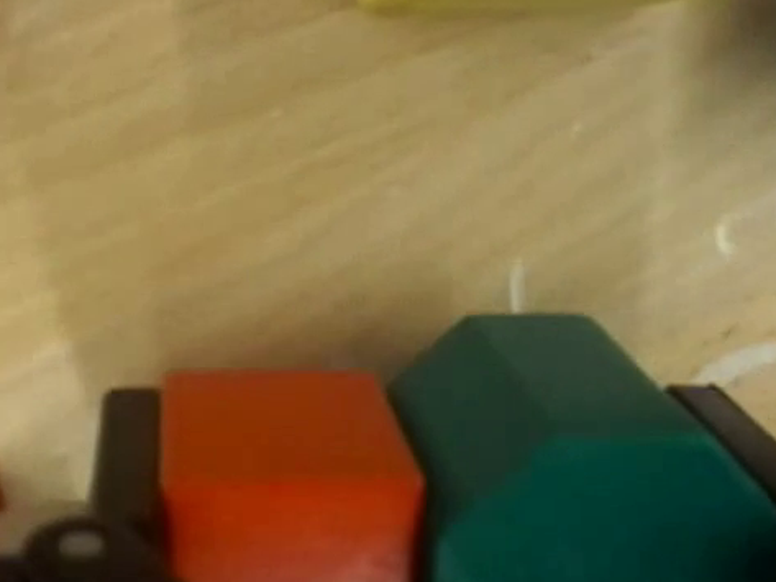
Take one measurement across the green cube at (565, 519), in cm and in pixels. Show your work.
True span: about 3.7 cm
Edges: (424, 539), (762, 492)
Span in pixels = sqrt((762 - 424)^2 + (539 - 492)^2) = 341 px
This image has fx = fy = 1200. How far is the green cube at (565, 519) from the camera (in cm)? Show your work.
Distance from the camera = focal length * true span / span in pixels = 1200 * 3.7 / 341 = 13.0 cm
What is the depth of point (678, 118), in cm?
16.1
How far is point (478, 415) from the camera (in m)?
0.136
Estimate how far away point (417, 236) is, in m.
0.164
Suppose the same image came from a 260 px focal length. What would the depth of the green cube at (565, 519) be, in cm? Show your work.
Distance from the camera = focal length * true span / span in pixels = 260 * 3.7 / 341 = 2.8 cm
